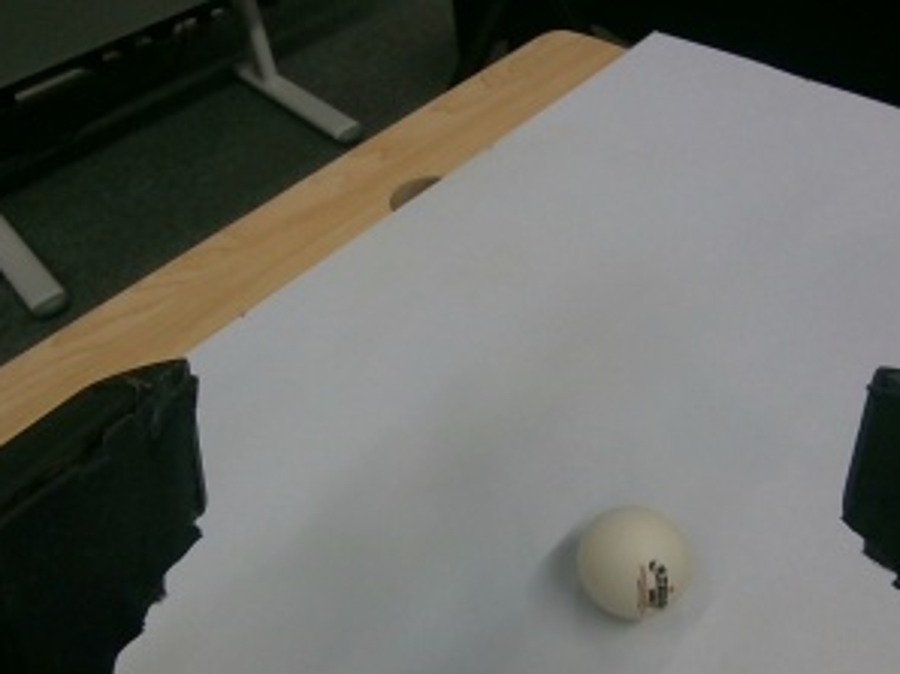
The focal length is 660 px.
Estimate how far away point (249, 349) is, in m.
0.344
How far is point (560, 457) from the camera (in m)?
0.292
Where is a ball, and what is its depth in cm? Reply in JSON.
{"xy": [635, 560], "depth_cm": 22.4}
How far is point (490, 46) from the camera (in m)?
1.219
